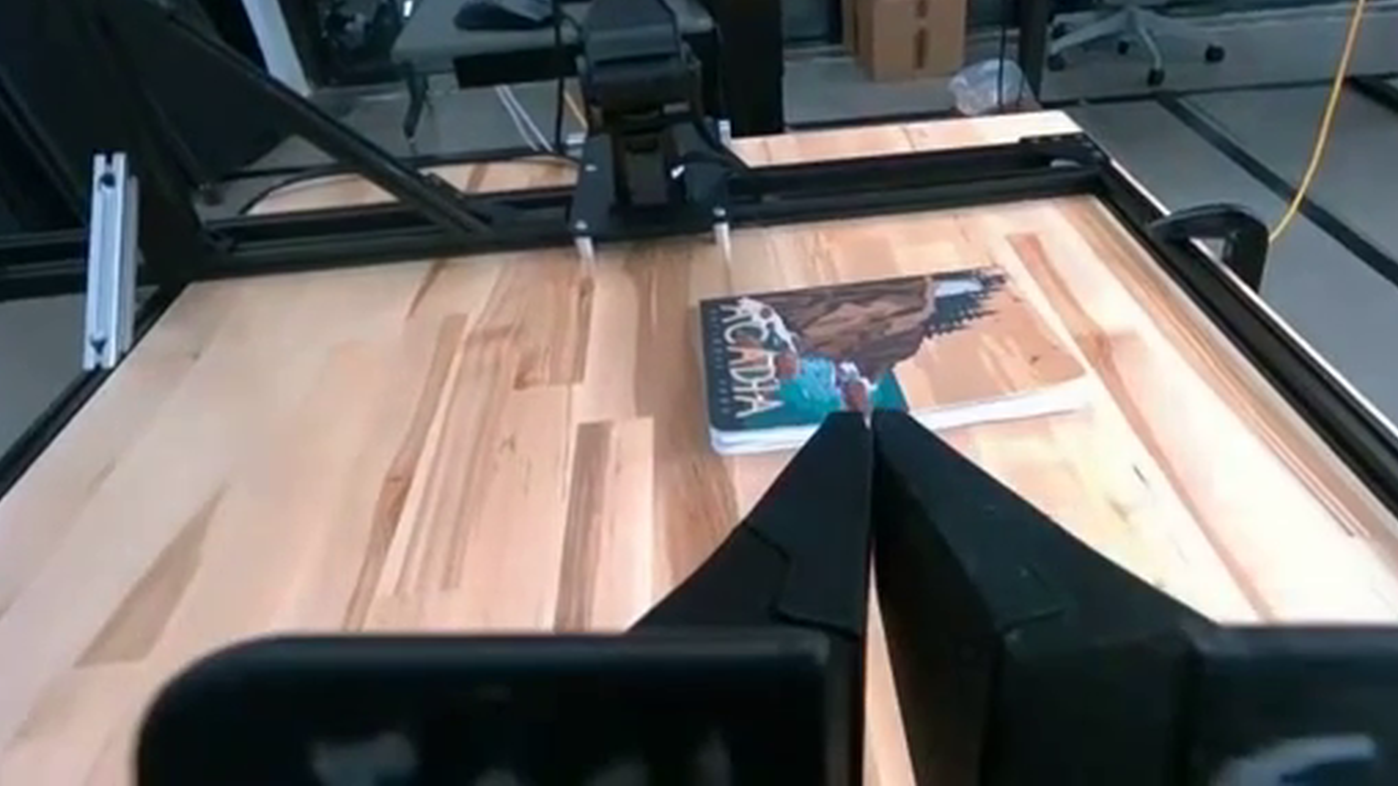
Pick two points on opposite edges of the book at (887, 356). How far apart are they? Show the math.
Physical span ≈ 21.7 cm
Edges: (706, 379), (1052, 336)
Apparent span = sqrt((1052 - 706)^2 + (379 - 336)^2) = 349 px
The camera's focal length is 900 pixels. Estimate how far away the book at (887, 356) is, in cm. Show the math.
Distance from the camera = focal length * physical span / apparent span = 900 * 21.7 / 349 = 56.0 cm
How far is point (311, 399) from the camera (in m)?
0.544
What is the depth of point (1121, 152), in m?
2.695
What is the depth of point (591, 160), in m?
0.758
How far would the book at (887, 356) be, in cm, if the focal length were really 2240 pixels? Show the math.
Distance from the camera = focal length * physical span / apparent span = 2240 * 21.7 / 349 = 139.3 cm
